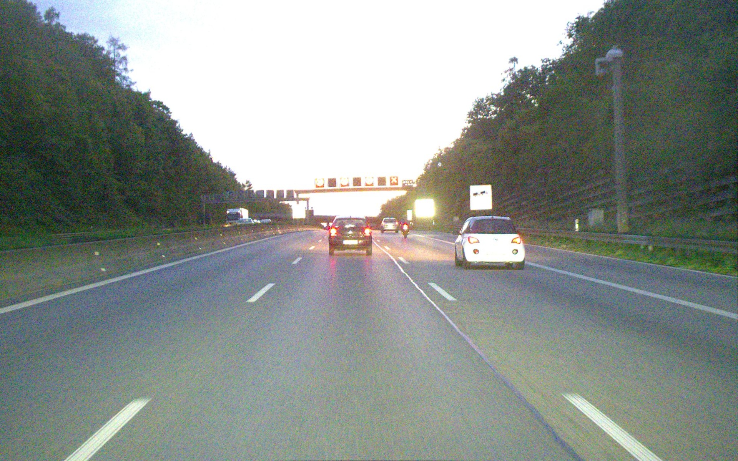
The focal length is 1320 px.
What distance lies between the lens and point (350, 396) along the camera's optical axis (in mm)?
10938

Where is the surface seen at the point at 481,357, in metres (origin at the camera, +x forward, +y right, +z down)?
(13.73, 1.20, 1.36)

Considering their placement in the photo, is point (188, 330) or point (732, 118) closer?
point (188, 330)

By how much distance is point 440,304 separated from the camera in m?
21.7

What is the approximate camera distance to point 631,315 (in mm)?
19386

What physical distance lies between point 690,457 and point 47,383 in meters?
6.01

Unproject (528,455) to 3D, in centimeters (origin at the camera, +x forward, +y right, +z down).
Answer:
(835, 102, 145)

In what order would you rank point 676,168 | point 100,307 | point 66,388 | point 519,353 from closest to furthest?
1. point 66,388
2. point 519,353
3. point 100,307
4. point 676,168

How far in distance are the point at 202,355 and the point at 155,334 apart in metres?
2.44

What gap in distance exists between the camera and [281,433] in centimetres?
909

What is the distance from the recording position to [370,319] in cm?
1871

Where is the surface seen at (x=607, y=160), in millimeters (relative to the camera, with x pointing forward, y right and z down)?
(77332, 14164, -3811)

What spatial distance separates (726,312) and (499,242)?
47.7 feet

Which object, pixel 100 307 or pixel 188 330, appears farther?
pixel 100 307

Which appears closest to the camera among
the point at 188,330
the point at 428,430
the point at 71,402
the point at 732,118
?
the point at 428,430

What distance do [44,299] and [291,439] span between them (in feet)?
48.9

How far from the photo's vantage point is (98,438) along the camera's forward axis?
8.91 meters

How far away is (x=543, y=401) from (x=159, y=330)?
7.51m

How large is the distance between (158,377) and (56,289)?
552 inches

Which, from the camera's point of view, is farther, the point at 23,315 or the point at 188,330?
the point at 23,315

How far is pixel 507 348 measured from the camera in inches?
582

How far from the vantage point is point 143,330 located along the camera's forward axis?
1692 centimetres

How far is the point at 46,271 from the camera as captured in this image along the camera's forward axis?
2563cm
